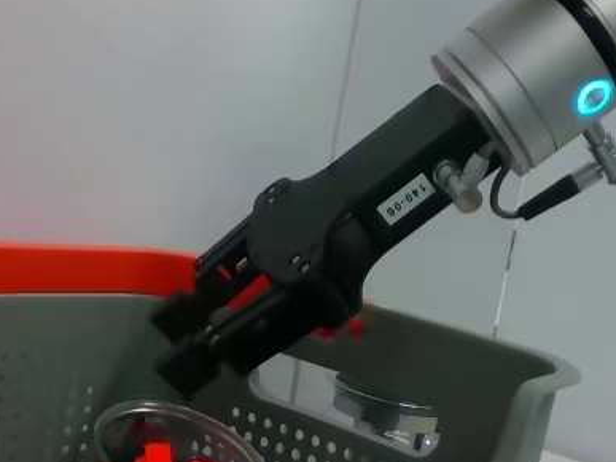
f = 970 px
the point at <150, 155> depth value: 540 millimeters
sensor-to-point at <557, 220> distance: 973 millimeters
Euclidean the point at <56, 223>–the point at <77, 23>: 100 millimeters
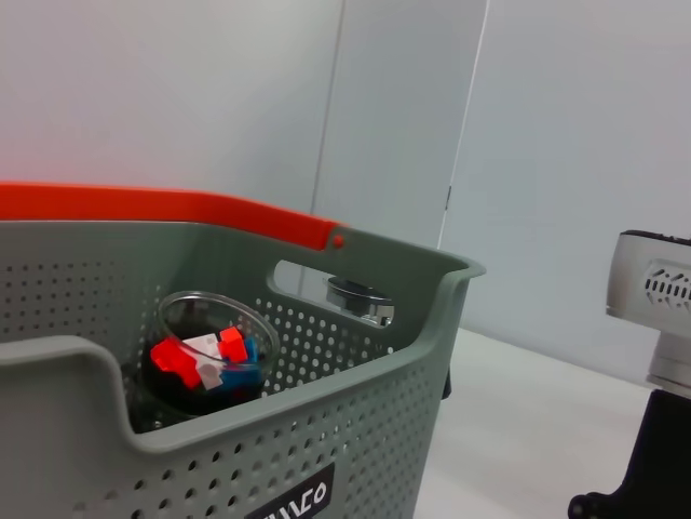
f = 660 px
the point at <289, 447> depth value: 258 millimeters
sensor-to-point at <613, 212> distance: 871 millimeters
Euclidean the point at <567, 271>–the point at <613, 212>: 100 millimeters
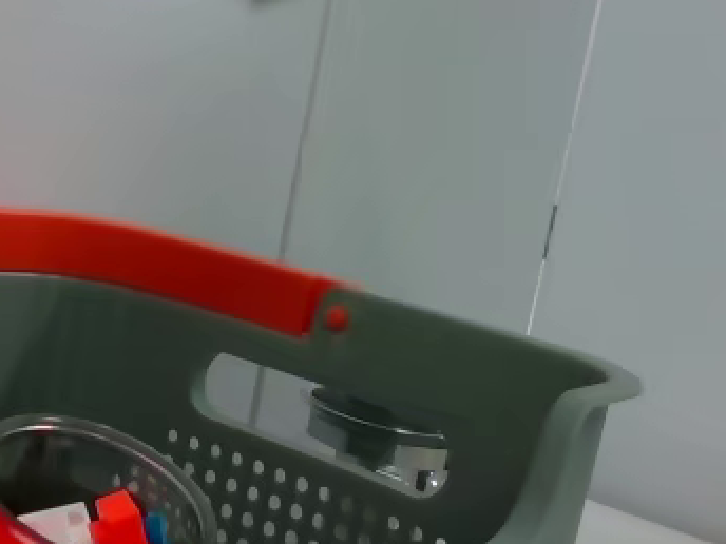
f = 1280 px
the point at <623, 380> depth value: 371 millimeters
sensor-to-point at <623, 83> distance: 967 millimeters
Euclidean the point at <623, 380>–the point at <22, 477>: 182 millimeters
